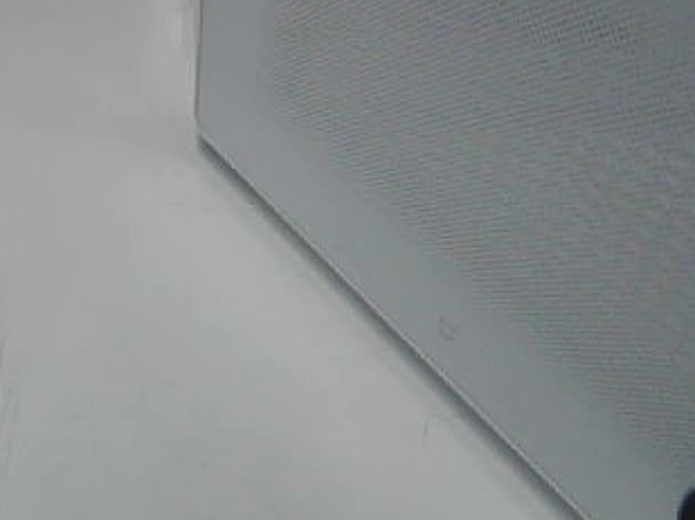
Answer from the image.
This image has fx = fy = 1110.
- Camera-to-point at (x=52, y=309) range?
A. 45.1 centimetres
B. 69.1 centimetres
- A. 45.1 centimetres
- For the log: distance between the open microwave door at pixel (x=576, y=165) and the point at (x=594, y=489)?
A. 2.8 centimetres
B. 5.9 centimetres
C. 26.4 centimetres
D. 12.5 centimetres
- D. 12.5 centimetres
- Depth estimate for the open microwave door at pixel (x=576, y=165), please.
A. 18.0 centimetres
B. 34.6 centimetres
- B. 34.6 centimetres
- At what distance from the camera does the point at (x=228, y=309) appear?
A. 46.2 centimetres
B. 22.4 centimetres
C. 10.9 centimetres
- A. 46.2 centimetres
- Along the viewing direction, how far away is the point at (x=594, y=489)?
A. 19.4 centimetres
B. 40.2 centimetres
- B. 40.2 centimetres
